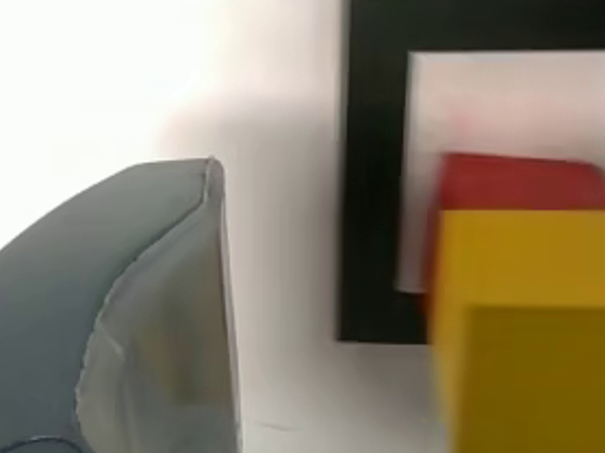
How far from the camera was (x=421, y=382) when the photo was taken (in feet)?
0.865

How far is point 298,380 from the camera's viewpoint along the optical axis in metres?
0.265

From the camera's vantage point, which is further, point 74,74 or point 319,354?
point 319,354

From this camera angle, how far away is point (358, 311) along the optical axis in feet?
0.828

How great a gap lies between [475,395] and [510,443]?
0.55 inches

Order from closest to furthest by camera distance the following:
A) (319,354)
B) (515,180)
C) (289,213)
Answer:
(515,180), (289,213), (319,354)

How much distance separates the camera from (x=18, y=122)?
0.747 ft

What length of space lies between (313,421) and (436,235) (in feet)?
0.279

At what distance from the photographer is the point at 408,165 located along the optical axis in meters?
0.231

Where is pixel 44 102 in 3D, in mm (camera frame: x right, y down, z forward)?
(-70, -34, 225)

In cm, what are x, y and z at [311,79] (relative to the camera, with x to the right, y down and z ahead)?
(0.2, -3.8, 22.1)

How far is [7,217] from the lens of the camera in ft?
0.792

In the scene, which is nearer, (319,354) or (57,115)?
(57,115)

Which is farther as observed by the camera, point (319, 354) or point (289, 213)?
point (319, 354)

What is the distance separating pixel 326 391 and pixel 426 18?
0.386 feet

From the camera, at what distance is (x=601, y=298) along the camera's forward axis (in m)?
0.164

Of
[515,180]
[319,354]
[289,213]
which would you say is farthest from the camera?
[319,354]

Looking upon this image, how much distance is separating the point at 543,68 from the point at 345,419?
0.122 meters

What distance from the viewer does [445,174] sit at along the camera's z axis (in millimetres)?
224

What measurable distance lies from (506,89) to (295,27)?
0.056 m

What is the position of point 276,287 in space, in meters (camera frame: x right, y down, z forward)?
(-0.008, 0.018, 0.250)

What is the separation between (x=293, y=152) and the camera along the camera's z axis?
9.07 inches
